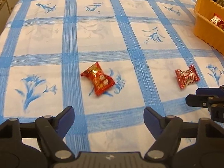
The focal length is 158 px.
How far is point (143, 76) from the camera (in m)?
0.257
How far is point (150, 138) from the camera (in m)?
0.196
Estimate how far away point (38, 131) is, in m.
0.078
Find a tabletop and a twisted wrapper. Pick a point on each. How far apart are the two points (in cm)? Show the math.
Tabletop: pixel (92, 36), depth ≈ 29.7 cm
Twisted wrapper: pixel (97, 78), depth ≈ 22.3 cm
Difference across the image ≈ 7.8 cm
Depth difference = 29.7 − 22.3 = 7.4 cm
Total distance = √(difference across the image² + depth difference²) = √(7.8² + 7.4²) = 10.8 cm
